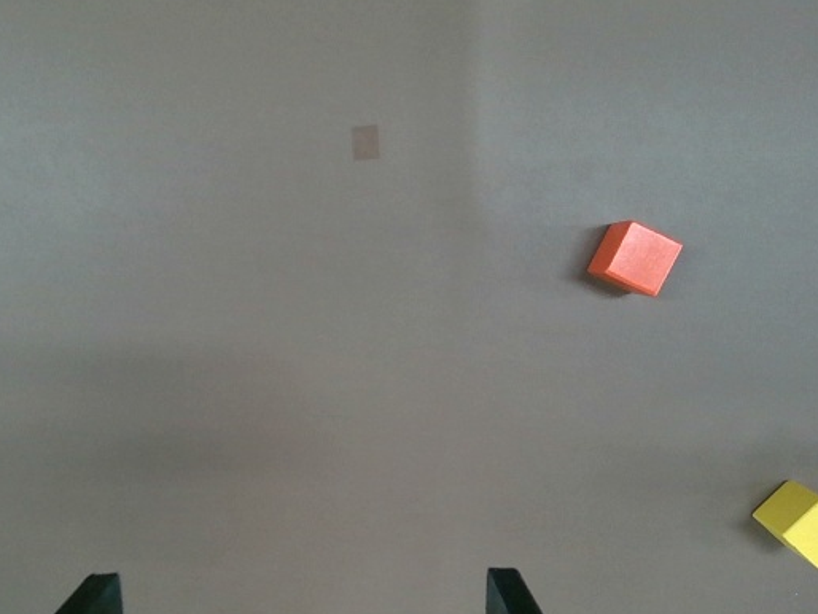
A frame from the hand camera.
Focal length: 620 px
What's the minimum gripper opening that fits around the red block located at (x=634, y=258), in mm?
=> roughly 60 mm
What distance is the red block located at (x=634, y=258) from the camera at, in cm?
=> The camera is 51.8 cm from the red block located at (x=634, y=258).
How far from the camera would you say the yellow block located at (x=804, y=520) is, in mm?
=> Around 549 mm.
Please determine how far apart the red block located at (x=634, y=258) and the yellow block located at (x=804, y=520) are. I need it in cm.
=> I get 28.8 cm.
